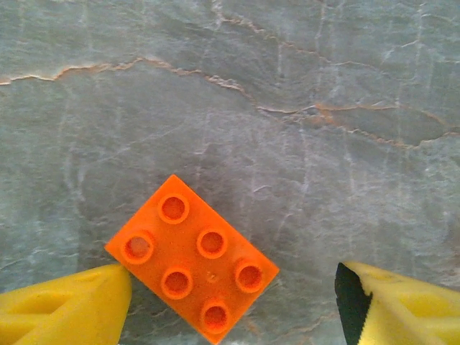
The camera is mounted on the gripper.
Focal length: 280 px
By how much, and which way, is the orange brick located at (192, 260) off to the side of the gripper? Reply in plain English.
Taken left-right from the claw, the orange brick located at (192, 260) is located 1.2 centimeters left.
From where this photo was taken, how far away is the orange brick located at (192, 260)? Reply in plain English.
Measured from the camera, the orange brick located at (192, 260) is 8.8 centimeters away.
